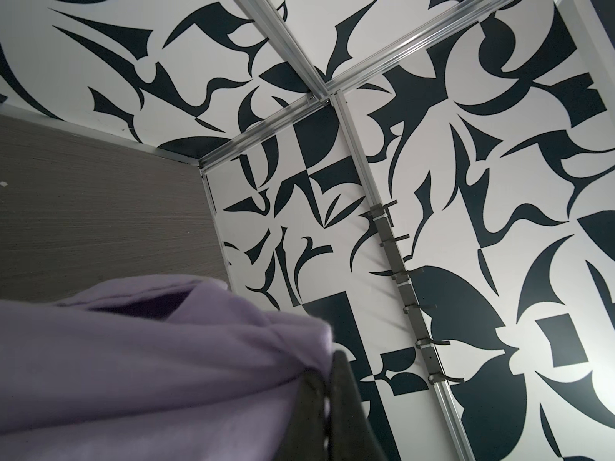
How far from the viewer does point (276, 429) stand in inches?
3.97

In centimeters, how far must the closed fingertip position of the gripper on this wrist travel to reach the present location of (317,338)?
1.2

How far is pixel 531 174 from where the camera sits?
515 millimetres

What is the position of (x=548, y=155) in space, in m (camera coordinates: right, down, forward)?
(0.506, -0.147, 0.502)

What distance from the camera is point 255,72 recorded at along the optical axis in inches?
21.81

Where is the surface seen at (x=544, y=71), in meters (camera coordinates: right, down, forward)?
(0.502, -0.316, 0.500)

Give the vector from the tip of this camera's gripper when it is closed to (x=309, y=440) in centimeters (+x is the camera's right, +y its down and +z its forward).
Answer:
(-0.5, -0.3, -3.6)

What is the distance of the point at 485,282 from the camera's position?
55.4 cm

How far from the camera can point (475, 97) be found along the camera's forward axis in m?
0.551

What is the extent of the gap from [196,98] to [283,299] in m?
0.520

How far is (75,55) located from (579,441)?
3.669ft

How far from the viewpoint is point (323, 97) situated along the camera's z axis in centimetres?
65.6

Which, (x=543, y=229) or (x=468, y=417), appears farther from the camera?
(x=468, y=417)

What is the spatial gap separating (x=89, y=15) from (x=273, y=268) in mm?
585

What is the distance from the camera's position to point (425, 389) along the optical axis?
0.611 metres

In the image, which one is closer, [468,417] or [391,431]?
[468,417]

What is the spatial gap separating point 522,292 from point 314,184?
53.5 cm

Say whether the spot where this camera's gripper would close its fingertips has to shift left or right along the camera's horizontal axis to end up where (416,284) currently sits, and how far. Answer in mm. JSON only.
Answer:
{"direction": "right", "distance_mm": 260}

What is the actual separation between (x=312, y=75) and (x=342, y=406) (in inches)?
24.12

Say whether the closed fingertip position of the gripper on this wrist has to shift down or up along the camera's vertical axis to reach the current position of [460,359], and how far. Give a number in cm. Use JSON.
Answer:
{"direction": "down", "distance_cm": 22.9}

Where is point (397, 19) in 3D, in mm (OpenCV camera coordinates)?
(193, -422, 522)

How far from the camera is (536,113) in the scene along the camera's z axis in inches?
19.98

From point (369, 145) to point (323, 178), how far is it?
146 millimetres

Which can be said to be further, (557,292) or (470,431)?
(470,431)

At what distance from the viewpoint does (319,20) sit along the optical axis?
471 mm
